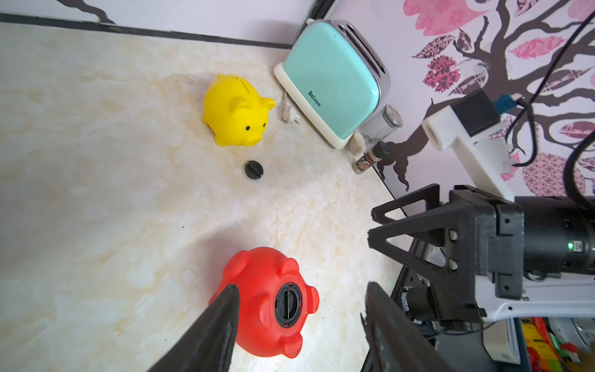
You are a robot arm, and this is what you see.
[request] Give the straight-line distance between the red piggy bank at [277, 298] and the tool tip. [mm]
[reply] 161
